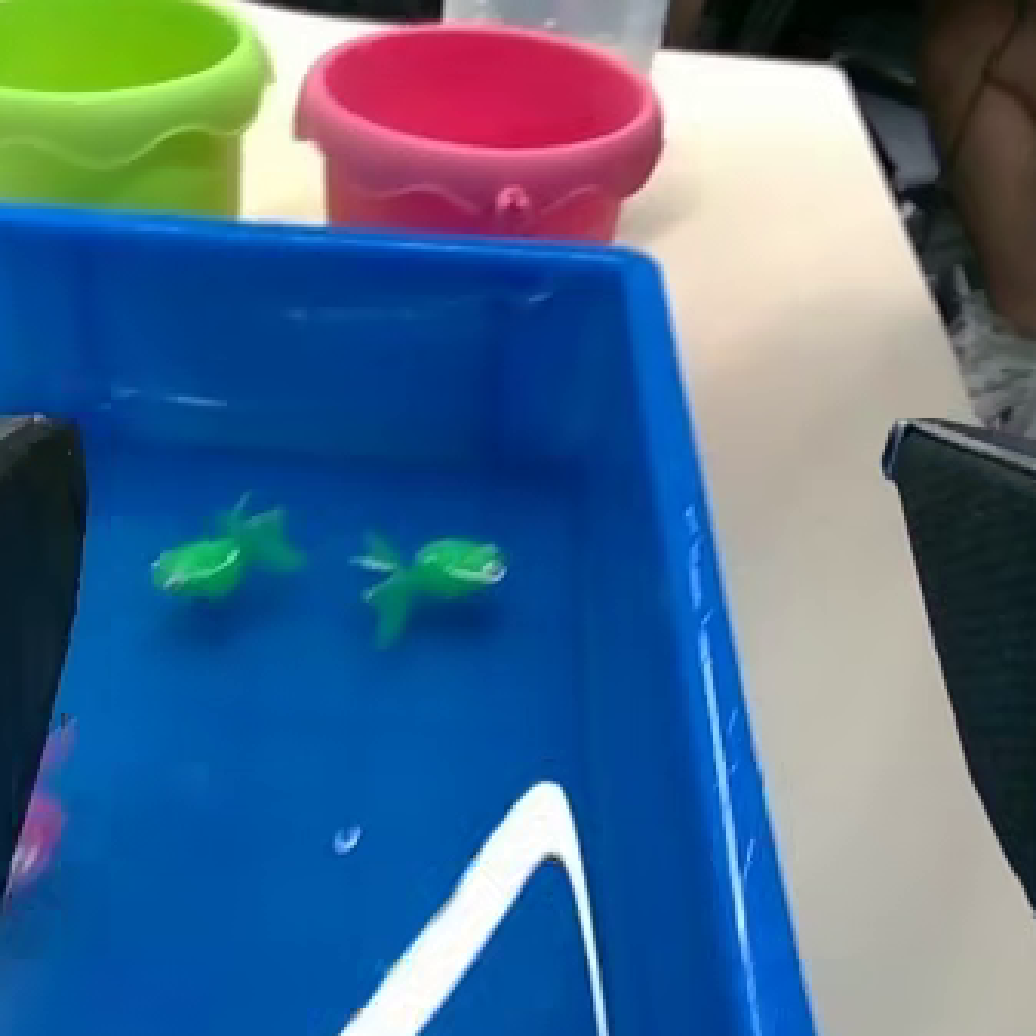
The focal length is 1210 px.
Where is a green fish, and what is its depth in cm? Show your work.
Position in the image: (204, 570)
Endpoints: (155, 586), (280, 527)
Span in the image = sqrt((280 - 155)**2 + (586 - 527)**2) = 138 px
Real span ~ 3.7 cm
Depth = focal length * real span / span in the image = 1210 * 3.7 / 138 = 32.4 cm
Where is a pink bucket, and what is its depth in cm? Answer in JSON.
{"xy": [478, 115], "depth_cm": 44.1}
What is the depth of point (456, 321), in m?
0.32
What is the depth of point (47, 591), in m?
0.09
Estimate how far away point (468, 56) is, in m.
0.44
